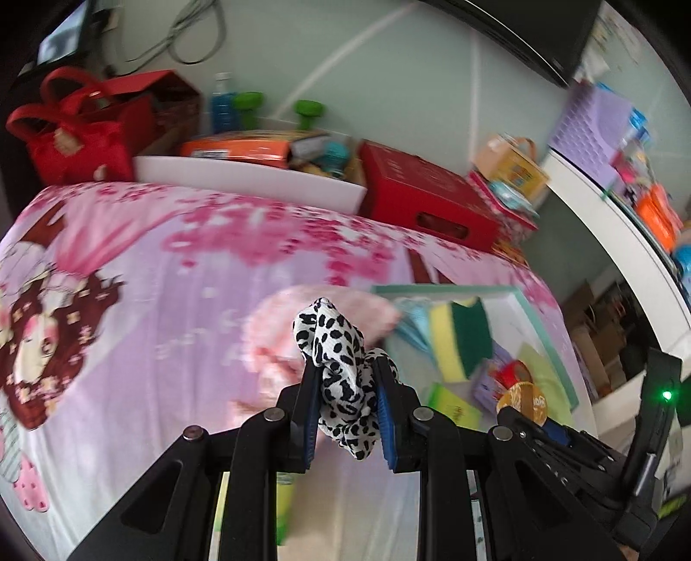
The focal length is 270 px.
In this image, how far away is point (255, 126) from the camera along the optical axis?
1.700 feet

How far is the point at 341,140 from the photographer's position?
1.969 feet

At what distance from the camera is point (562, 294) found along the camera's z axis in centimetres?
124.7

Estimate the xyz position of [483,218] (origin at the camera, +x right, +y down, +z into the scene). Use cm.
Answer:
(31.6, -18.0, 52.7)

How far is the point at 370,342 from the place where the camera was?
0.222 meters

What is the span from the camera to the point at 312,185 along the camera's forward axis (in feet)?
1.276

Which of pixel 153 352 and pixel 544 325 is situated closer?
pixel 153 352

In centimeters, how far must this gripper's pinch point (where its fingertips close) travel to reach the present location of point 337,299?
9.8

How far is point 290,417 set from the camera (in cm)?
7.7

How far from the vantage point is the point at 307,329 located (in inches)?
4.99

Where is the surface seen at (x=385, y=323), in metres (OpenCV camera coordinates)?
(0.036, 0.024, 0.235)

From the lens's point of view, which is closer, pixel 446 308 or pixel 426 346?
pixel 446 308

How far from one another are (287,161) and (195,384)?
329 millimetres

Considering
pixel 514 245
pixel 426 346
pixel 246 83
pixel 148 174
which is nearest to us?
pixel 426 346

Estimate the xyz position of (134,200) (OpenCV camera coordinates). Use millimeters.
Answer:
(-310, -144, 281)

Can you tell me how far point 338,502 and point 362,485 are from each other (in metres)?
0.024

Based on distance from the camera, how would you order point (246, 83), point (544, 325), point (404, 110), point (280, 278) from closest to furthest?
point (280, 278), point (544, 325), point (246, 83), point (404, 110)

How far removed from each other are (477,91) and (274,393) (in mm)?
805

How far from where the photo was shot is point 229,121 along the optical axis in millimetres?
483

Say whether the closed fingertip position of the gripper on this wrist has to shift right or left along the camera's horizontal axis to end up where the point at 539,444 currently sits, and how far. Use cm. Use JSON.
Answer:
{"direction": "right", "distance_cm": 13.0}

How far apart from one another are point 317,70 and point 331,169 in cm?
27.2

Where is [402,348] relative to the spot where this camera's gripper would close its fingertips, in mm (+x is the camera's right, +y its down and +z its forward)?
(62, 20, 142)

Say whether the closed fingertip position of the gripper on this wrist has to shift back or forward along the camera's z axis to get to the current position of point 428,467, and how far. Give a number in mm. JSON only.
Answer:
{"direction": "back", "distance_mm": 77}

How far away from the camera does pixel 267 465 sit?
0.178 feet

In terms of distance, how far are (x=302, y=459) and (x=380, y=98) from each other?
719mm

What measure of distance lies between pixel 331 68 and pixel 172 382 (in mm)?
682

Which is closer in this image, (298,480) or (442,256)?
(298,480)
